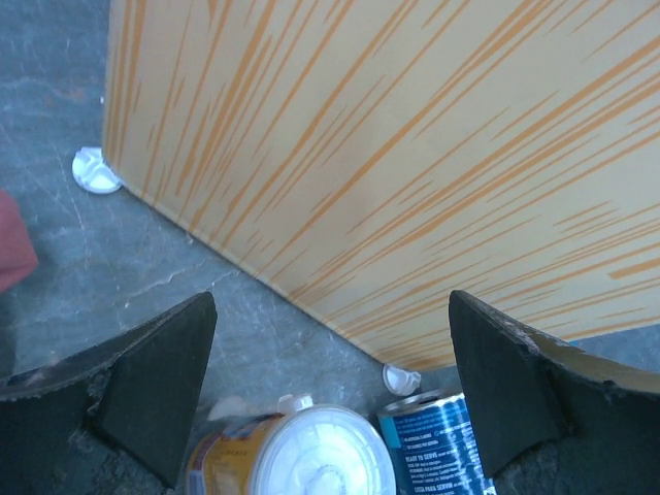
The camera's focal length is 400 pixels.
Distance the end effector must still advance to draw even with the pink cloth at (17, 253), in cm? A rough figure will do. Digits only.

5

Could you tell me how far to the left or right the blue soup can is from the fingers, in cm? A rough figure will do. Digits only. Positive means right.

7

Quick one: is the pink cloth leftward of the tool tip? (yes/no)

yes

